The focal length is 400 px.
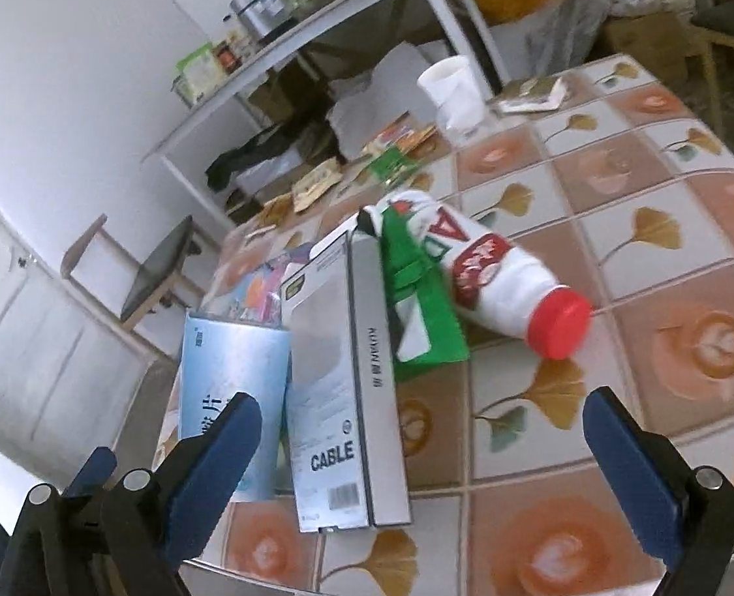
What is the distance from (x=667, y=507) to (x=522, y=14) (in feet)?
5.980

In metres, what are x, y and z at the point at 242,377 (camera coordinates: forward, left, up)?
(0.244, 0.080, -0.050)

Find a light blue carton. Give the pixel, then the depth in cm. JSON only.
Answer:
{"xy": [229, 376], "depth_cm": 24.1}

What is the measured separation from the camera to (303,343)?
265 millimetres

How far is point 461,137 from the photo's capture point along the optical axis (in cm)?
48.3

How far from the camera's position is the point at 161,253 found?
145.5 centimetres

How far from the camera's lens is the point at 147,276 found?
1395 mm

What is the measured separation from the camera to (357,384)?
0.210m

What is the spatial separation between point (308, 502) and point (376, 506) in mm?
59

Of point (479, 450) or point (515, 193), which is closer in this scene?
point (479, 450)

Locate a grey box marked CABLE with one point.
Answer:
(345, 376)

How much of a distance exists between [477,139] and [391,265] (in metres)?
0.287

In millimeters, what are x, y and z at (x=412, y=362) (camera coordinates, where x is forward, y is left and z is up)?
(227, -25, -37)

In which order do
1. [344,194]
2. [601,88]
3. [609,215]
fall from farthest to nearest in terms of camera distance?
[344,194]
[601,88]
[609,215]

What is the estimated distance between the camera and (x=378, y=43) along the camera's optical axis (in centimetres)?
167.1

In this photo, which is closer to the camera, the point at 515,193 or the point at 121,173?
the point at 515,193

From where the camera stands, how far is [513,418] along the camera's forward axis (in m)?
0.215

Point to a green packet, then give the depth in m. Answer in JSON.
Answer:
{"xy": [419, 305], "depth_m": 0.239}

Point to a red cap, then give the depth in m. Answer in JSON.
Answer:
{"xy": [560, 323], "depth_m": 0.194}

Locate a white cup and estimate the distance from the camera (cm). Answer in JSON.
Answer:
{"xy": [456, 95], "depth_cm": 45.2}

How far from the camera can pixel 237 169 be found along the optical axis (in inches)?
57.79

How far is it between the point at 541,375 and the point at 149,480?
21.5 centimetres
